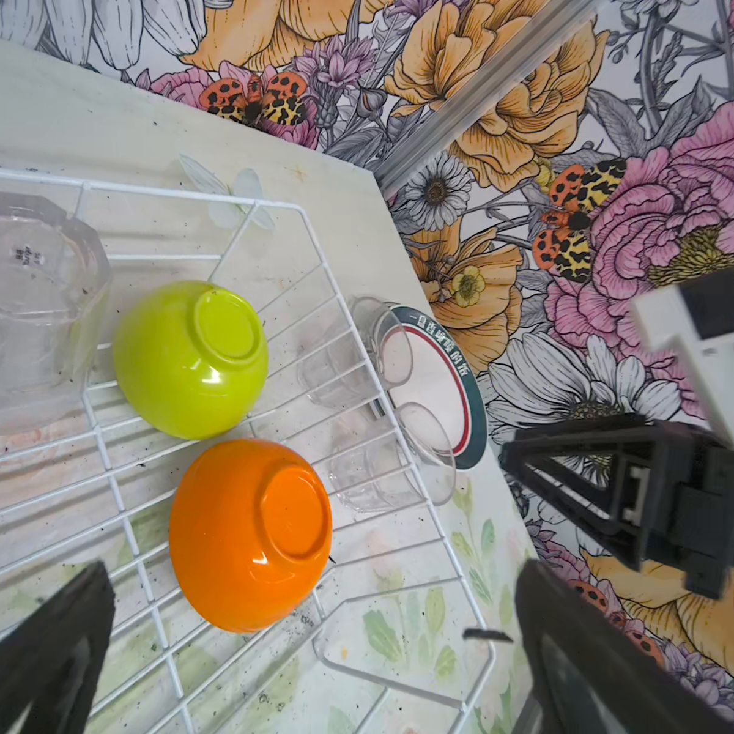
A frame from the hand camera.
Measured at the fingertips, my distance to the orange bowl near (252, 508) is 6.2in.
The lateral correction needed for the lime-green bowl near (191, 340) is to the left.
